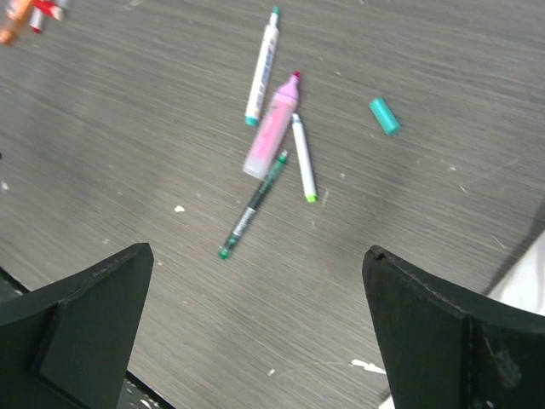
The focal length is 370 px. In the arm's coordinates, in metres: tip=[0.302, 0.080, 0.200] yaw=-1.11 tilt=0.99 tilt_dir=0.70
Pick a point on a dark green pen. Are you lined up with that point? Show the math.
Dark green pen: pixel (239, 229)
Spot straight below the gripper: (331, 243)
Offset right in the image ≈ -0.086 m
Offset up in the image ≈ 0.014 m
Image right, in the arm's axes = (cos(yaw), sin(yaw)) = (cos(-1.11), sin(-1.11)) = (0.445, -0.896)
Image up, in the arm's axes = (-sin(yaw), cos(yaw)) = (0.896, 0.445)
Move = offset right × image right + offset up × image up = -0.086 × (0.445, -0.896) + 0.014 × (0.896, 0.445) = (-0.026, 0.083) m
Goal = tip + move = (0.302, 0.080) + (-0.026, 0.083) = (0.276, 0.163) m
Distance to move = √((-0.026)² + 0.083²) = 0.087 m
Lined up (within 0.02 m)? 0.087 ≥ 0.02, so no
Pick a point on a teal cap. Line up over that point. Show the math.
Teal cap: pixel (379, 108)
Spot straight below the gripper: (331, 243)
Offset right in the image ≈ 0.044 m
Offset up in the image ≈ 0.112 m
Image right, in the arm's axes = (cos(yaw), sin(yaw)) = (cos(-1.11), sin(-1.11)) = (0.445, -0.896)
Image up, in the arm's axes = (-sin(yaw), cos(yaw)) = (0.896, 0.445)
Move = offset right × image right + offset up × image up = 0.044 × (0.445, -0.896) + 0.112 × (0.896, 0.445) = (0.120, 0.010) m
Goal = tip + move = (0.302, 0.080) + (0.120, 0.010) = (0.422, 0.090) m
Distance to move = √(0.120² + 0.010²) = 0.120 m
Lined up already (within 0.02 m)? 0.120 ≥ 0.02, so no
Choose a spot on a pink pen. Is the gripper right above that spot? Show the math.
Pink pen: pixel (284, 101)
Spot straight below the gripper: (331, 243)
Offset right in the image ≈ -0.036 m
Offset up in the image ≈ 0.127 m
Image right, in the arm's axes = (cos(yaw), sin(yaw)) = (cos(-1.11), sin(-1.11)) = (0.445, -0.896)
Image up, in the arm's axes = (-sin(yaw), cos(yaw)) = (0.896, 0.445)
Move = offset right × image right + offset up × image up = -0.036 × (0.445, -0.896) + 0.127 × (0.896, 0.445) = (0.098, 0.089) m
Goal = tip + move = (0.302, 0.080) + (0.098, 0.089) = (0.400, 0.169) m
Distance to move = √(0.098² + 0.089²) = 0.132 m
Lined up (within 0.02 m)? 0.132 ≥ 0.02, so no
